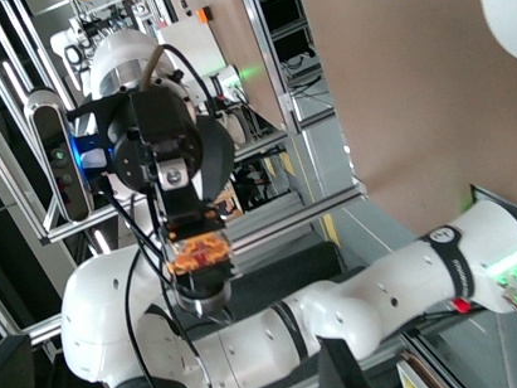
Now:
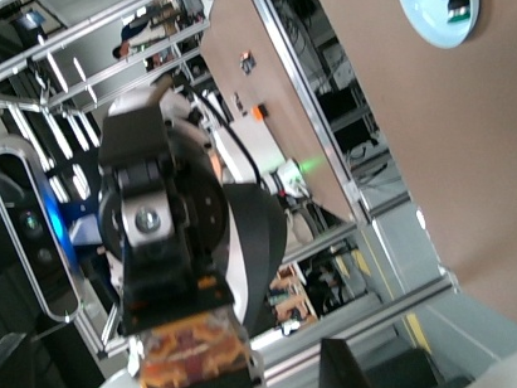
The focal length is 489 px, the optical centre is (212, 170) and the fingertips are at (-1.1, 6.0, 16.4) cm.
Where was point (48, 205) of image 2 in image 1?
[72, 143]
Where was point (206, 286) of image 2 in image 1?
[210, 216]
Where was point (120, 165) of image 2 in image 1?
[154, 140]
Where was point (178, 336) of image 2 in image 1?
[196, 243]
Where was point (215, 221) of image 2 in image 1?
[195, 159]
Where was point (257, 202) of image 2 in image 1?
[213, 131]
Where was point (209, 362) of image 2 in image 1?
[210, 256]
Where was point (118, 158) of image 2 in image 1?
[153, 135]
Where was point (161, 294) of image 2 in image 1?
[187, 221]
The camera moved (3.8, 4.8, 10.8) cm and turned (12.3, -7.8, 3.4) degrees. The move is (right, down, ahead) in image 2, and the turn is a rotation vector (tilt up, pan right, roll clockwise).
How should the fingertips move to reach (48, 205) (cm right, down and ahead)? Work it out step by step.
Match in image 1: (72, 143)
Lens distortion: small
With the camera's turn undone = (72, 143) rotated by (-12.3, 7.8, -3.4) degrees = (142, 254)
Parallax in x = 142 - 48 = 94 px
Pixels from centre = 142 - 212 = -70 px
Depth = (focal length · move right - pixels from centre · move ahead) / parallax = (489 · 3.8 - (-70) · 10.8) / 94 = (1858.2 - (-756)) / 94 = 2614.2 / 94 = 27.8 cm
Right of the camera = (x - centre x) · depth / focal length = (48 - 212) · 27.8 / 489 = -9.3 cm
Down from the camera = (y - centre y) · depth / focal length = (205 - 170) · 27.8 / 489 = 2.0 cm
From the fingertips = (right, down, depth) - fingertips = (-9.3, 2.0, 27.8) - (-1.1, 6.0, 16.4) = (-8.2, -4.0, 11.4) cm
Between the fingers? no
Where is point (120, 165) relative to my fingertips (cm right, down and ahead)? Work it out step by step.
Match in image 1: (154, 140)
Lens distortion: small
With the camera's turn undone = (154, 140) rotated by (-12.3, 7.8, -3.4) degrees = (222, 247)
Parallax in x = 222 - 120 = 102 px
Pixels from centre = 222 - 212 = 10 px
Depth = (focal length · move right - pixels from centre · move ahead) / parallax = (489 · 3.8 - 10 · 10.8) / 102 = (1858.2 - 108) / 102 = 1750.2 / 102 = 17.2 cm
Right of the camera = (x - centre x) · depth / focal length = (120 - 212) · 17.2 / 489 = -3.2 cm
Down from the camera = (y - centre y) · depth / focal length = (165 - 170) · 17.2 / 489 = -0.2 cm
From the fingertips = (right, down, depth) - fingertips = (-3.2, -0.2, 17.2) - (-1.1, 6.0, 16.4) = (-2.1, -6.2, 0.8) cm
Between the fingers? no
